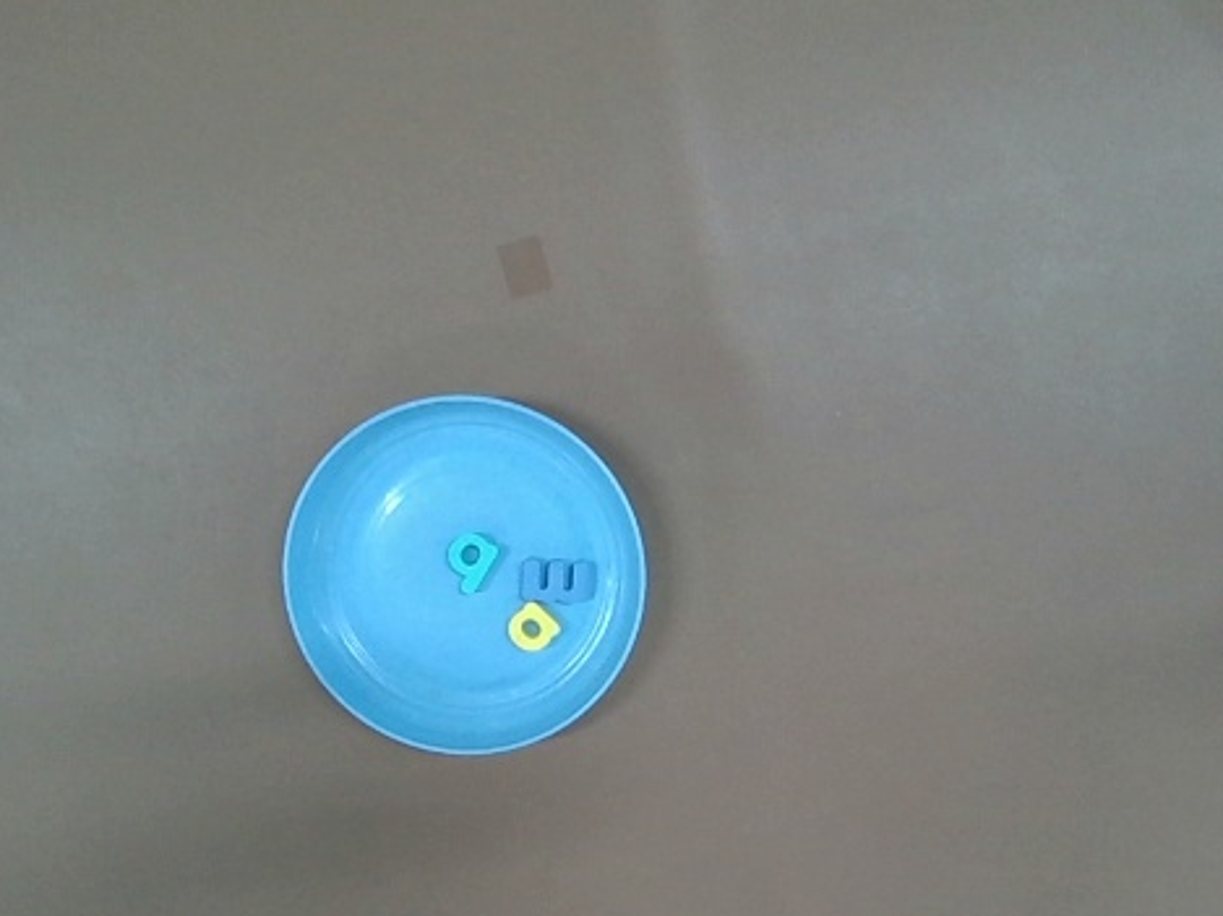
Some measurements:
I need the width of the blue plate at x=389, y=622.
About 19.8 centimeters.

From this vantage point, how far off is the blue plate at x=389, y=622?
About 57.4 centimeters.

